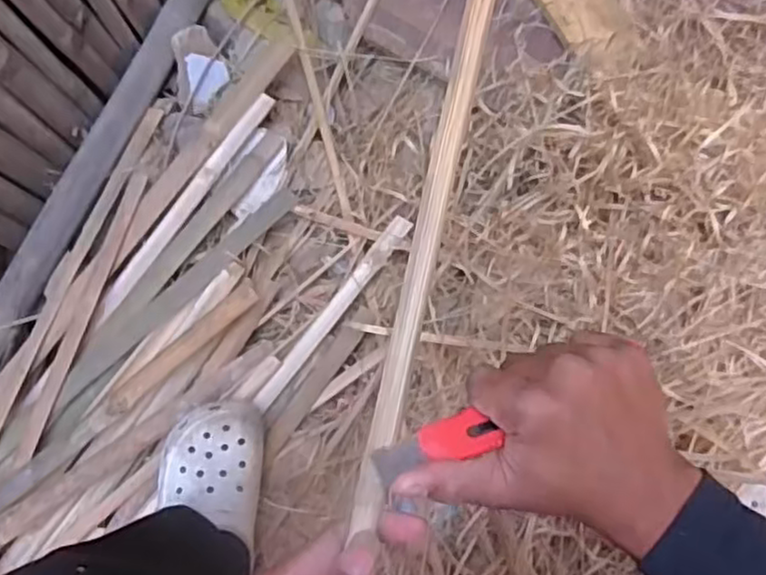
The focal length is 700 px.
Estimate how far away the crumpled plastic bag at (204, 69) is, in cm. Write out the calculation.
Edge pixels: (195, 24), (204, 113)
Actual span ≈ 11.2 cm
Span in the image = √((204 − 195)² + (113 − 24)²) = 89 px
Distance from the camera = focal length × actual span / span in the image = 700 × 11.2 / 89 = 88.1 cm
